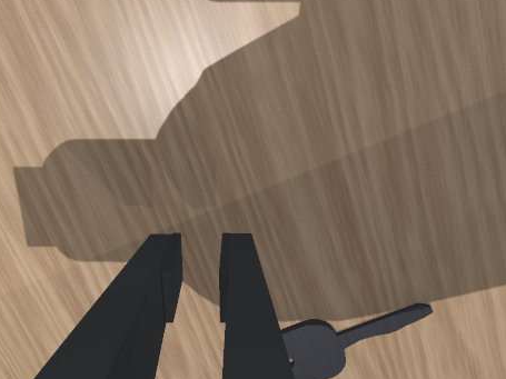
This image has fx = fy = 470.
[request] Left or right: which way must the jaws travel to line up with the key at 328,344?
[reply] Hmm, right.
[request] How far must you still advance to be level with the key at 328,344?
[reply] About 1.2 centimeters along the axis.
